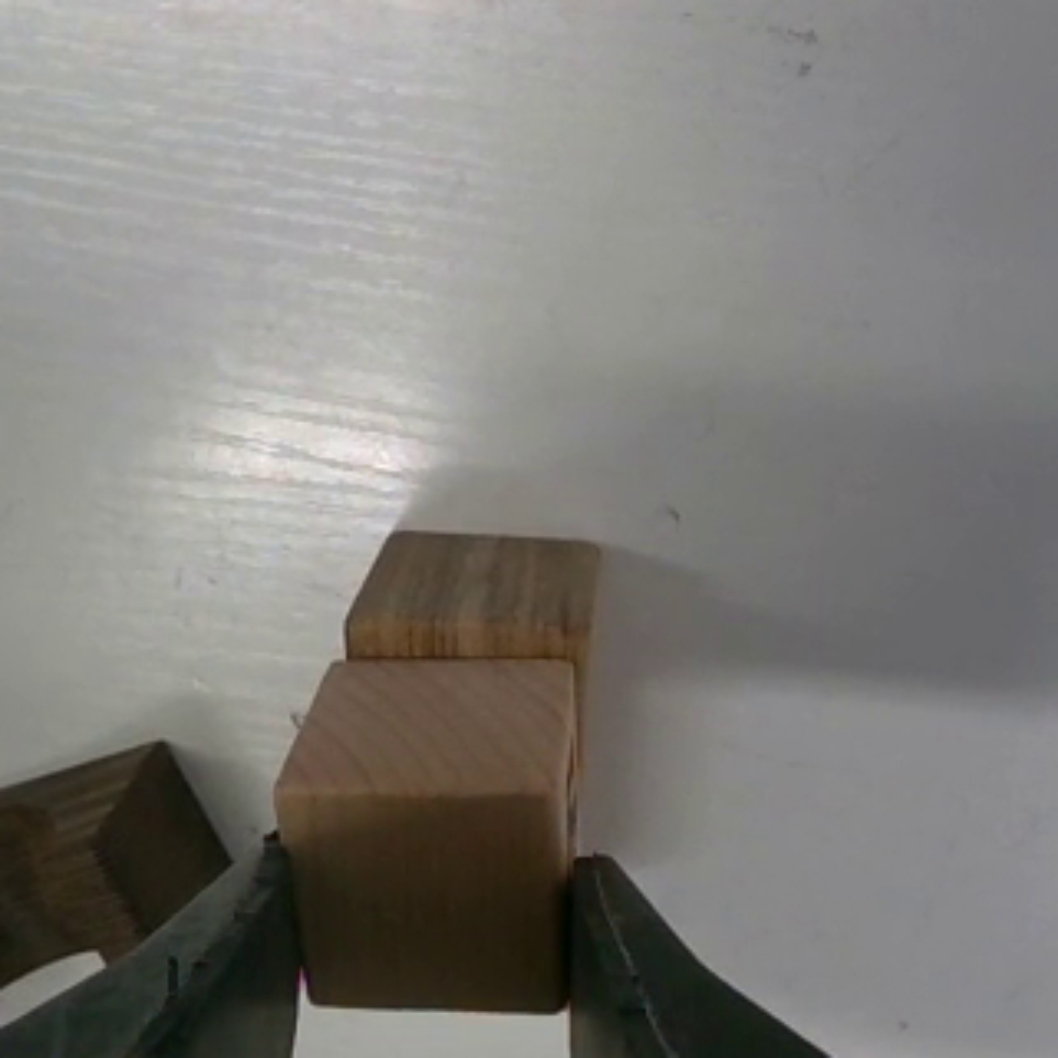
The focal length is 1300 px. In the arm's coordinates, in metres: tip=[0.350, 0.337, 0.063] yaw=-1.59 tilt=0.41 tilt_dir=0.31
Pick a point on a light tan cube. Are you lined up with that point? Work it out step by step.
Light tan cube: pixel (433, 835)
Where the gripper would land: (434, 882)
Offset right in the image ≈ 0.002 m
Offset up in the image ≈ 0.013 m
Image right, in the arm's axes = (cos(yaw), sin(yaw)) = (cos(-1.59), sin(-1.59)) = (-0.019, -1.000)
Image up, in the arm's axes = (-sin(yaw), cos(yaw)) = (1.000, -0.019)
Move = offset right × image right + offset up × image up = 0.002 × (-0.019, -1.000) + 0.013 × (1.000, -0.019) = (0.013, -0.002) m
Goal = tip + move = (0.350, 0.337) + (0.013, -0.002) = (0.363, 0.335) m
Length of the move = √(0.013² + (-0.002)²) = 0.013 m
Lined up (within 0.02 m)? 0.013 < 0.02, so yes
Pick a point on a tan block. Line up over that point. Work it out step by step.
Tan block: pixel (472, 598)
Where the gripper would land: (434, 882)
Offset right in the image ≈ 0.001 m
Offset up in the image ≈ 0.024 m
Image right, in the arm's axes = (cos(yaw), sin(yaw)) = (cos(-1.59), sin(-1.59)) = (-0.019, -1.000)
Image up, in the arm's axes = (-sin(yaw), cos(yaw)) = (1.000, -0.019)
Move = offset right × image right + offset up × image up = 0.001 × (-0.019, -1.000) + 0.024 × (1.000, -0.019) = (0.024, -0.001) m
Goal = tip + move = (0.350, 0.337) + (0.024, -0.001) = (0.374, 0.336) m
Length of the move = √(0.024² + (-0.001)²) = 0.024 m
Lined up before the move (within 0.02 m)? 0.024 ≥ 0.02, so no
